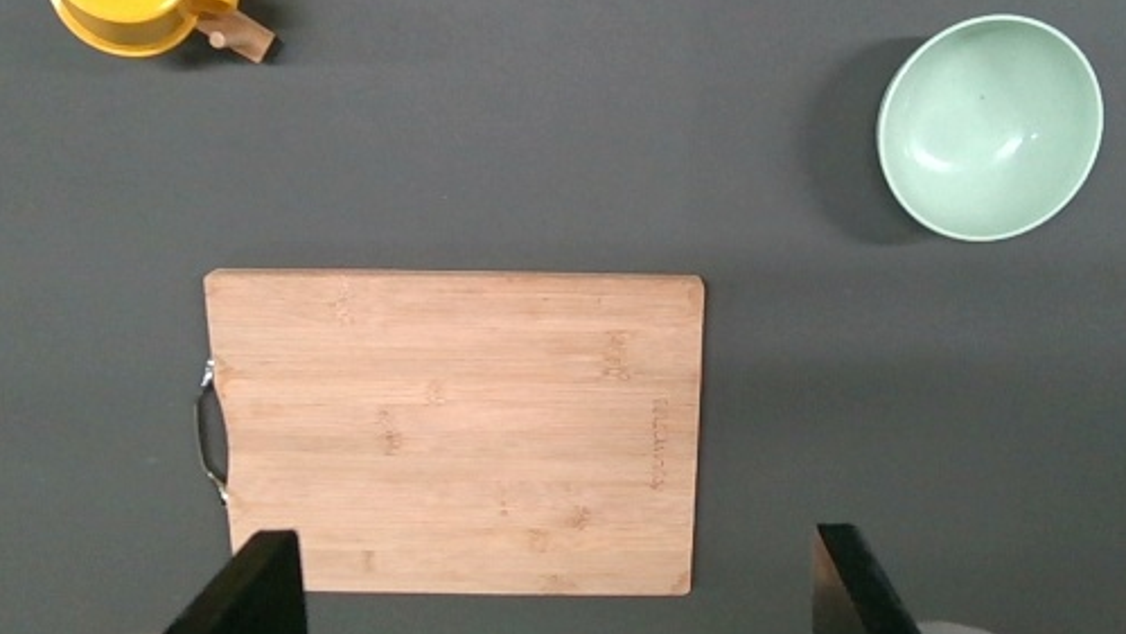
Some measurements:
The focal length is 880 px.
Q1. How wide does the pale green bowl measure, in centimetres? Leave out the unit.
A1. 13.1

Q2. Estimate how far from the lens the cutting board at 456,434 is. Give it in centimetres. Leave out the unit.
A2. 60.5

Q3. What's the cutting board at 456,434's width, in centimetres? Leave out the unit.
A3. 32.5

